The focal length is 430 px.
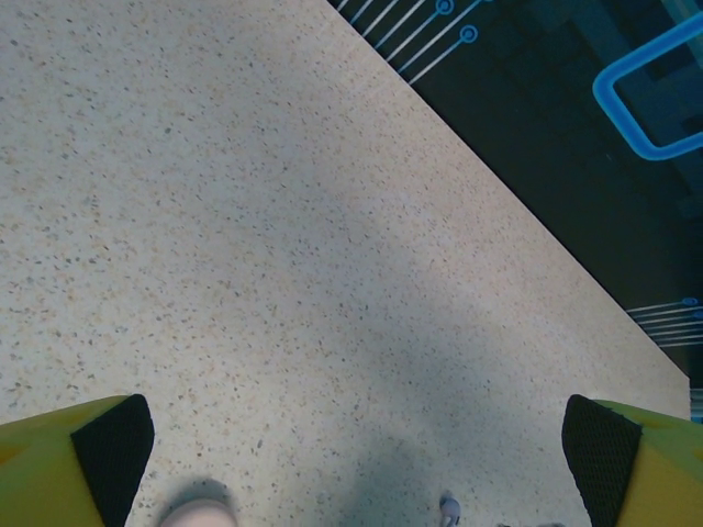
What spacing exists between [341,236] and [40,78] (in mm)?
239

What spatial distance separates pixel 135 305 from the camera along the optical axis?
0.271m

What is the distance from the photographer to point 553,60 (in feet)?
1.378

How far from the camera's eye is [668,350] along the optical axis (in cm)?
71.5

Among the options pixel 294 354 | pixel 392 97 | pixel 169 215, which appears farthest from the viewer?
pixel 392 97

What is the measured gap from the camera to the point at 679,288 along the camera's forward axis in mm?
597

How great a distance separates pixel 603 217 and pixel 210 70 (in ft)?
1.623

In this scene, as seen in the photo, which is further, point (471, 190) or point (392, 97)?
point (471, 190)

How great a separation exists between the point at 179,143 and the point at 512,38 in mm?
330

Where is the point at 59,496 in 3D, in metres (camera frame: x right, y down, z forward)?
(-0.048, 0.039, 0.070)

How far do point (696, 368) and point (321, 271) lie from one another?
0.739 m

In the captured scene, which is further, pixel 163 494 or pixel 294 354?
pixel 294 354

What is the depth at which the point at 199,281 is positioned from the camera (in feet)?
0.980

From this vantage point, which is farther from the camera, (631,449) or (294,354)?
(294,354)

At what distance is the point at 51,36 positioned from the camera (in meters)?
0.281

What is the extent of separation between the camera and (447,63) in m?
0.459

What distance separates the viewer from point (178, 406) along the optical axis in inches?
10.69

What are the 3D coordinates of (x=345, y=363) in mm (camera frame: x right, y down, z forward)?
(-5, 83, 352)

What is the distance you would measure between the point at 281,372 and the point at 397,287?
0.141 m

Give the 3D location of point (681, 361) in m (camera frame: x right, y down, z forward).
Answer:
(0.565, 0.169, 0.724)

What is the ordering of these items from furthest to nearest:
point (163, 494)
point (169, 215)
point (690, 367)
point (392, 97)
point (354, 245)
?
point (690, 367) > point (392, 97) > point (354, 245) > point (169, 215) > point (163, 494)

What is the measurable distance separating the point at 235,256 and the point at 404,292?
16.7cm

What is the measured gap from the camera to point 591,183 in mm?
515
